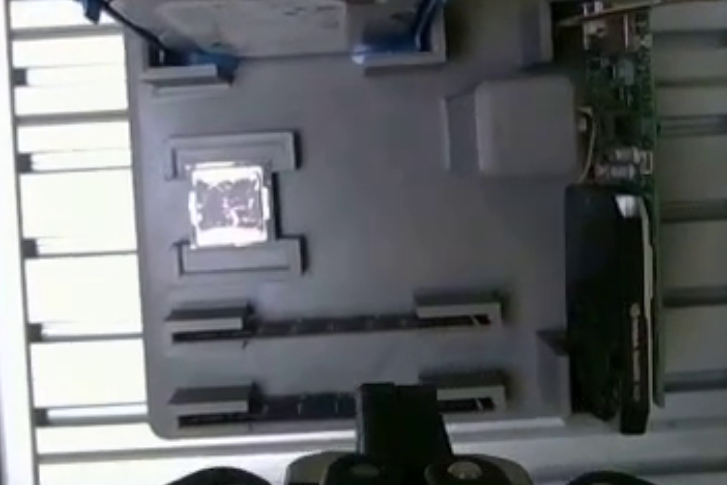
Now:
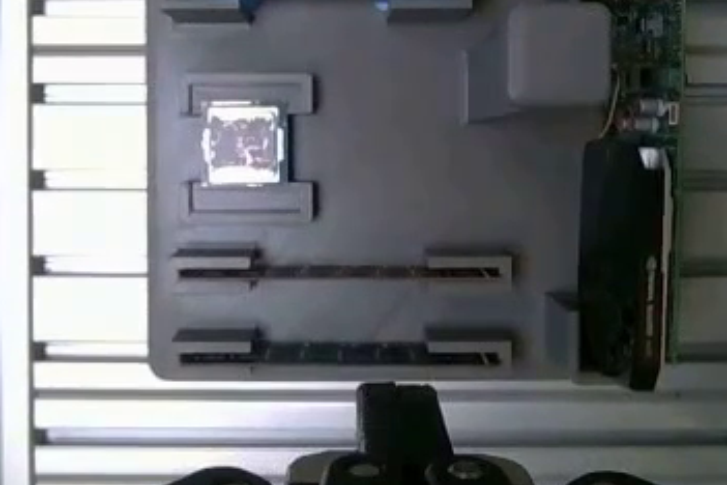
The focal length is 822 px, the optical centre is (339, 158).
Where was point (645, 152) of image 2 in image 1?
[622, 200]
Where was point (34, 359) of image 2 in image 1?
[36, 425]
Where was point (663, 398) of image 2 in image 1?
[658, 429]
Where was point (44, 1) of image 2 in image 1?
[25, 71]
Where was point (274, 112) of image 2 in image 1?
[258, 172]
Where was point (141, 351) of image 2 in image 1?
[141, 411]
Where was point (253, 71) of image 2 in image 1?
[235, 132]
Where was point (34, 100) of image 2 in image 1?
[21, 170]
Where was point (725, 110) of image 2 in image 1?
[704, 141]
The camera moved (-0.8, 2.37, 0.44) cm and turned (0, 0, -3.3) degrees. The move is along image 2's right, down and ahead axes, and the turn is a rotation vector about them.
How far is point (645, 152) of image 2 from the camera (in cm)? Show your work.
Match in image 1: (622, 200)
Lens distortion: small
Corrected for the turn = (622, 200) rotated by (0, 0, 3.3) degrees = (619, 216)
Parallax in y = 216 - 152 = 64 px
Pixels from centre = 216 - 158 = 58 px
Depth = (focal length × move down - pixels from centre × move ahead) / parallax = (822 × 2.37 - 58 × 0.44) / 64 = (1948.14 - 25.52) / 64 = 1922.62 / 64 = 30.0 cm
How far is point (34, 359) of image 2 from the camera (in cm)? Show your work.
Match in image 1: (36, 425)
Lens distortion: small
Corrected for the turn = (36, 425) rotated by (0, 0, 3.3) degrees = (21, 407)
Parallax in y = 407 - 359 = 48 px
Pixels from centre = 407 - 158 = 249 px
Depth = (focal length × move down - pixels from centre × move ahead) / parallax = (822 × 2.37 - 249 × 0.44) / 48 = (1948.14 - 109.56) / 48 = 1838.58 / 48 = 38.3 cm
